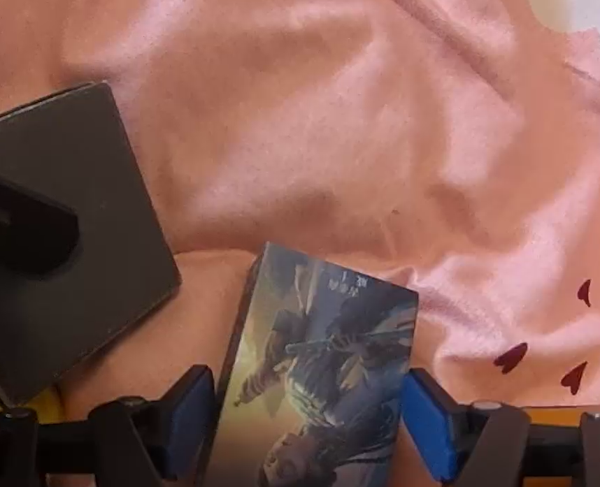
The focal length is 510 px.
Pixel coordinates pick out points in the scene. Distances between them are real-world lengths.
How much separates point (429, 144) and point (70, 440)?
16.2 centimetres

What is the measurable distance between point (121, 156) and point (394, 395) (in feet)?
0.345

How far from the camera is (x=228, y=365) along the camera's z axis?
138 mm

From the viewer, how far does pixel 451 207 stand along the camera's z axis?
196mm

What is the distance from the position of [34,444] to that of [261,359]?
0.234 ft

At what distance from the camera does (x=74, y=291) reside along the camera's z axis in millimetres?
137

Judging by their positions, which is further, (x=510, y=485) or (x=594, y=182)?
(x=594, y=182)

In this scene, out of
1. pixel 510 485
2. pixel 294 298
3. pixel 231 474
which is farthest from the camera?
pixel 294 298

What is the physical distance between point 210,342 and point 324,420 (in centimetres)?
5.3

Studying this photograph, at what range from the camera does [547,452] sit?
0.080m

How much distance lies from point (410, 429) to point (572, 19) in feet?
0.739

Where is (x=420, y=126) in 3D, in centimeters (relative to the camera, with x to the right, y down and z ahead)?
(4.6, -4.5, 19.4)

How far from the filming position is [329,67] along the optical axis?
187 millimetres

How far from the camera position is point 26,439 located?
0.074 meters

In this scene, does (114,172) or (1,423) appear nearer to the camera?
(1,423)

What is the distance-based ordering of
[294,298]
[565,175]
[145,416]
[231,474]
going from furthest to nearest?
[565,175], [294,298], [231,474], [145,416]

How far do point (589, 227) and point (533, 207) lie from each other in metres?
0.032

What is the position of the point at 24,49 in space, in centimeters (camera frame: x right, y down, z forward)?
(-10.3, -7.3, 16.7)

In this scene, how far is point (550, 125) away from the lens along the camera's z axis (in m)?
0.218

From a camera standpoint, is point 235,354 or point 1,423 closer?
point 1,423

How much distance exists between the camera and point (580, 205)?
21.5 cm

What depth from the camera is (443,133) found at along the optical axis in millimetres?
199

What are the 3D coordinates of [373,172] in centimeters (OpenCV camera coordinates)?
(2.6, -2.5, 18.4)
